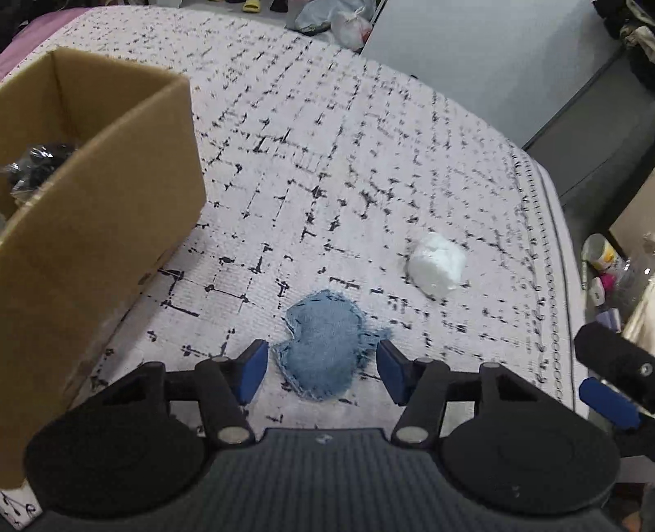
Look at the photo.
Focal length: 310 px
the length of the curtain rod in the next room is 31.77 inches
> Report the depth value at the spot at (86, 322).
approximately 9.8 cm
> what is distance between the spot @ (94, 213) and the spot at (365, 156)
approximately 23.4 cm
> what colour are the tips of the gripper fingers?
dark blue
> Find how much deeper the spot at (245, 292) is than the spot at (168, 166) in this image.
approximately 7.1 cm
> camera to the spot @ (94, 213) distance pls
approximately 8.1 cm
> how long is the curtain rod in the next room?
the curtain rod is 31.77 inches long.
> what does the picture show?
a two-fingered gripper reaches over a patterned cloth with a piece of fabric, a crumpled white item and an open box on it.
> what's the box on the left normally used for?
storing or carrying things
